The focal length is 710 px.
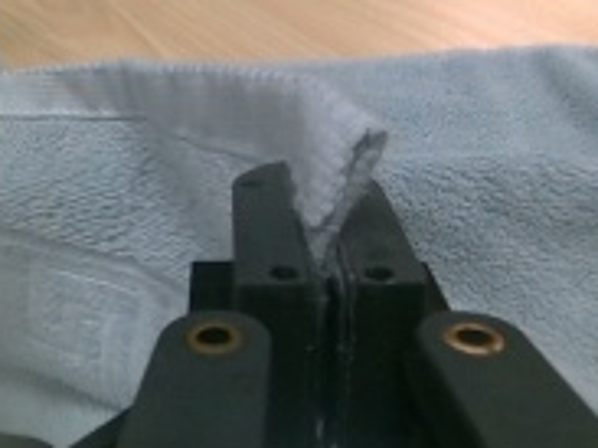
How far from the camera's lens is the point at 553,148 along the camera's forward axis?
11.16 inches

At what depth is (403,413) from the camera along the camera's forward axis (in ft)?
0.269

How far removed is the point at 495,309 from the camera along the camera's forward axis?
0.772 feet

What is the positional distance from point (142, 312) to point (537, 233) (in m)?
0.141

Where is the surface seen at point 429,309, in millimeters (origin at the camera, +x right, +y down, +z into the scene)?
(15, 10, 84)

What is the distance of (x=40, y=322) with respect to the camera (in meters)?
0.199

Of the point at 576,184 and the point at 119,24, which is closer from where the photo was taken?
the point at 576,184

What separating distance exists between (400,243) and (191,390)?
3.7cm

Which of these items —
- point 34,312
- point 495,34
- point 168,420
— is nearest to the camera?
point 168,420

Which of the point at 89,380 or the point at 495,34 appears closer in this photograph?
the point at 89,380

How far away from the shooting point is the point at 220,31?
35.3 centimetres

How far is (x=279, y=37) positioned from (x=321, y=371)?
28.1 centimetres

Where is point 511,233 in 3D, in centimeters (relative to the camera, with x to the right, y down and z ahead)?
(7.3, 0.3, 25.4)

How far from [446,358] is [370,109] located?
9.58 inches

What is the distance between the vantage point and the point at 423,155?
0.915ft

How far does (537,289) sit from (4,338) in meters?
0.168

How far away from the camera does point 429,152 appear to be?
0.281m

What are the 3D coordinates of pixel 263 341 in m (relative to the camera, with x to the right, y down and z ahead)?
(-0.004, 0.011, 0.070)

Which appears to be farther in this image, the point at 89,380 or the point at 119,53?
the point at 119,53

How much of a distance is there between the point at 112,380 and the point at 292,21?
8.66 inches

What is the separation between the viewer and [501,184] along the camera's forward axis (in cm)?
26.7

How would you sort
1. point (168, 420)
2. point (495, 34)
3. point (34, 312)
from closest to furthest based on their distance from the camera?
point (168, 420), point (34, 312), point (495, 34)

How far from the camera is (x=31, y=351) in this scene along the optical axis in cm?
20.4
